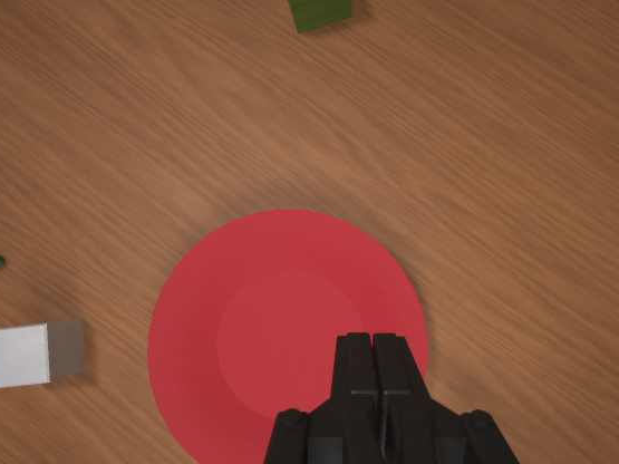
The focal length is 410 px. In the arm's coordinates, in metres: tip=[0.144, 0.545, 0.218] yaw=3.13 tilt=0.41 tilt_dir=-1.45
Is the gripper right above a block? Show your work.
Block: at (37, 353)
Spot straight below the gripper: (362, 322)
Error right in the picture ≈ -0.194 m
Error up in the picture ≈ -0.018 m
Picture right, in the arm's axes = (cos(yaw), sin(yaw)) = (cos(3.13), sin(3.13)) = (-1.000, 0.012)
Picture up, in the arm's axes = (-sin(yaw), cos(yaw)) = (-0.012, -1.000)
Move = error right × picture right + error up × picture up = -0.194 × (-1.000, 0.012) + (-0.018) × (-0.012, -1.000) = (0.194, 0.016) m
Target = tip + move = (0.144, 0.545) + (0.194, 0.016) = (0.338, 0.561) m
Length of the move = √(0.194² + 0.016²) = 0.195 m
Lined up (within 0.02 m)? 0.195 ≥ 0.02, so no
